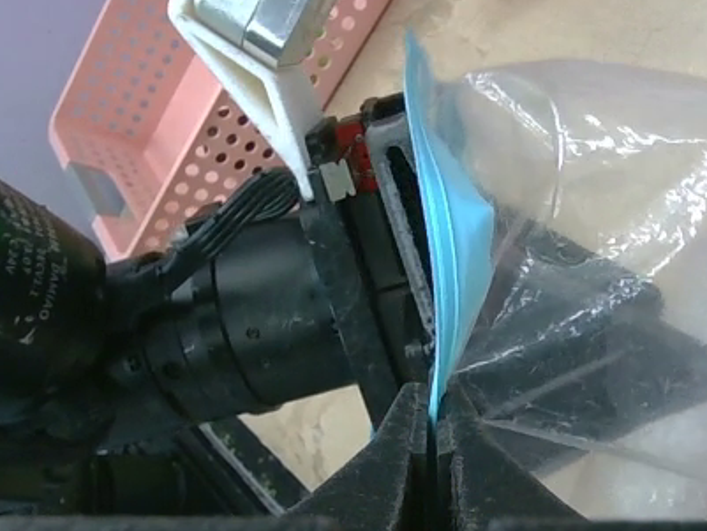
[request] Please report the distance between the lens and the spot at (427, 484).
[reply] 9.5 centimetres
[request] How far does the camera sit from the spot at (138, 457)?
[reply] 50.2 centimetres
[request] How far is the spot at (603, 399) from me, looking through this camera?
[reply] 18.6 centimetres
